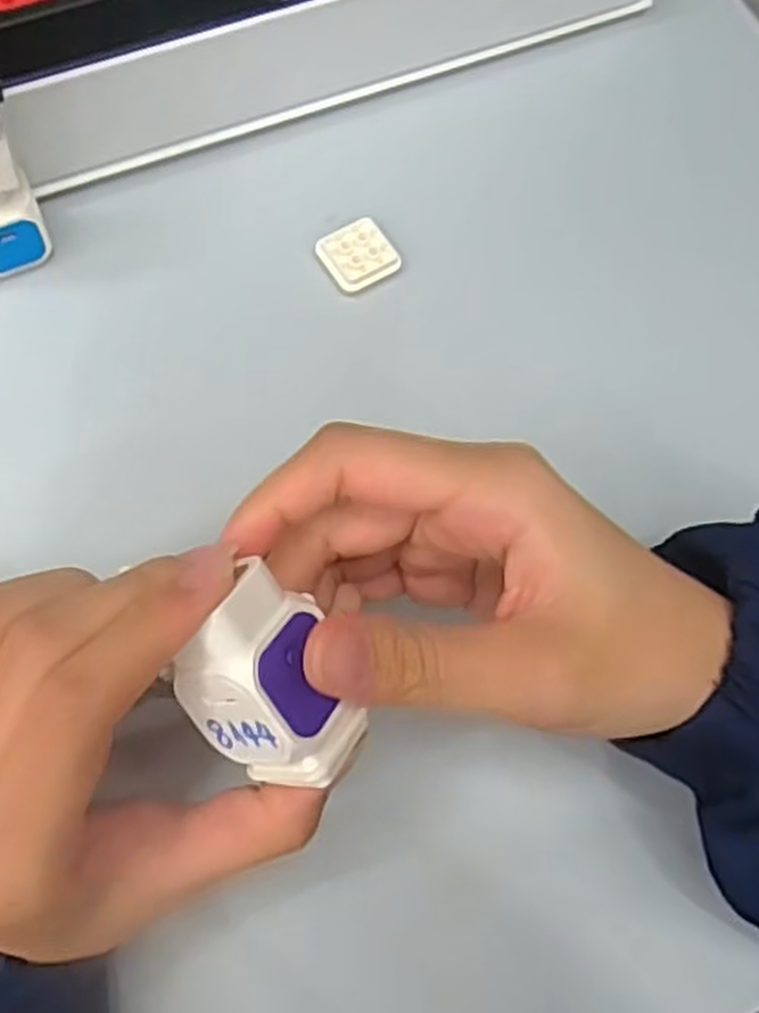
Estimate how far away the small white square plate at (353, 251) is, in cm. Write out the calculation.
Endpoints: (328, 274), (388, 237)
Actual span ≈ 2.9 cm
Span in pixels = √((388 - 328)² + (274 - 237)²) = 70 px
Focal length ≈ 840 px
Distance = focal length × actual span / span in pixels = 840 × 2.9 / 70 = 34.8 cm
